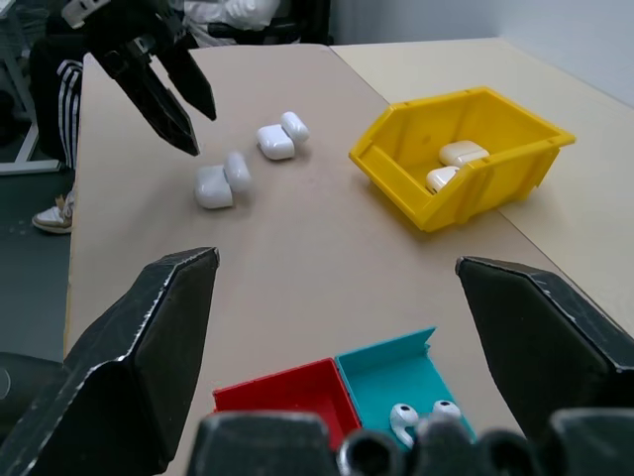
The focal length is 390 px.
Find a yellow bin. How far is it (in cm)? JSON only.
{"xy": [487, 178], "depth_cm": 32.3}
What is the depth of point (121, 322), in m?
0.061
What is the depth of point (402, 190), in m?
0.344
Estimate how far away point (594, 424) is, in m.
0.050
